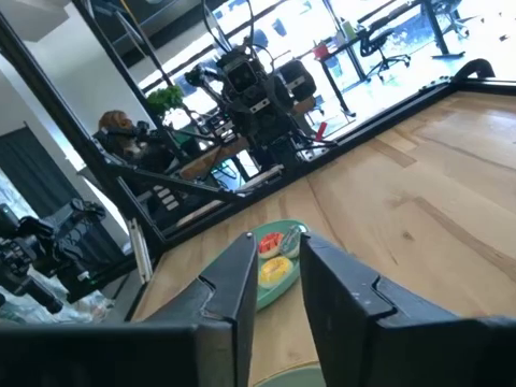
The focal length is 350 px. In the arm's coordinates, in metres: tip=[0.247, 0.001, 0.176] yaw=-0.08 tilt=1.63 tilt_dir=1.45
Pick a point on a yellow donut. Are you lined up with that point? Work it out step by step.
Yellow donut: pixel (277, 267)
Going straight down, the gripper lands: below the picture
Error right in the picture ≈ -0.071 m
Error up in the picture ≈ 0.307 m
Picture right, in the arm's axes = (cos(yaw), sin(yaw)) = (cos(-0.08), sin(-0.08)) = (0.997, -0.080)
Picture up, in the arm's axes = (-sin(yaw), cos(yaw)) = (0.080, 0.997)
Move = error right × picture right + error up × picture up = -0.071 × (0.997, -0.080) + 0.307 × (0.080, 0.997) = (-0.046, 0.312) m
Target = tip + move = (0.247, 0.001) + (-0.046, 0.312) = (0.201, 0.313) m
Length of the move = √((-0.046)² + 0.312²) = 0.315 m
Lined up (within 0.02 m)? 0.315 ≥ 0.02, so no
